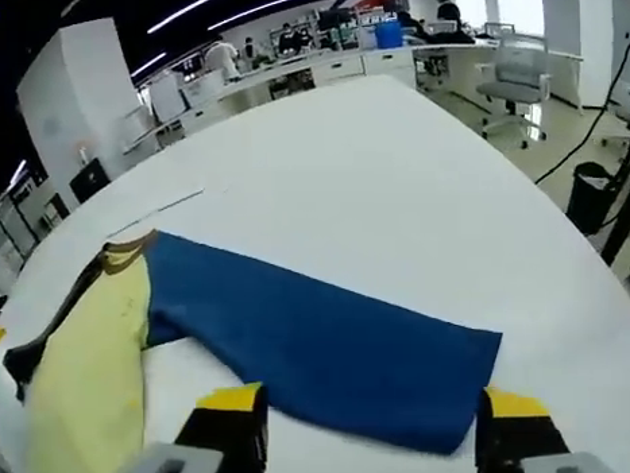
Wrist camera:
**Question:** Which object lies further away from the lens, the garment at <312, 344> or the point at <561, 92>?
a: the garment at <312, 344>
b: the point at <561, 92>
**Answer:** b

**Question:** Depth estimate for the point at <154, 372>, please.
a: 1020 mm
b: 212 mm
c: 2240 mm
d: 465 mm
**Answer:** b

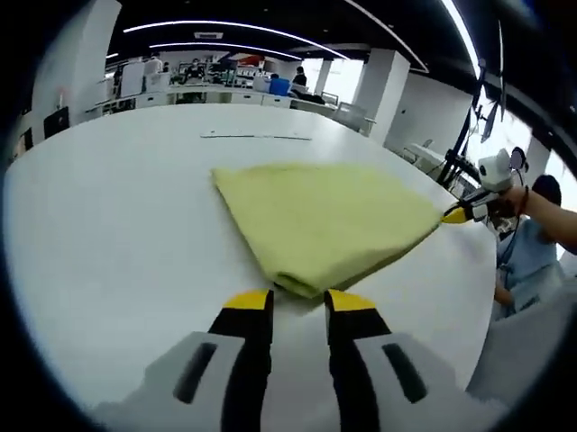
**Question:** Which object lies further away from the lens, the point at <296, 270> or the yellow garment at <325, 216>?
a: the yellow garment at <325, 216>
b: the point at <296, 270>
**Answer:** a

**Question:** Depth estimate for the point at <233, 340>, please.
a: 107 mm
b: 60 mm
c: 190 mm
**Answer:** b

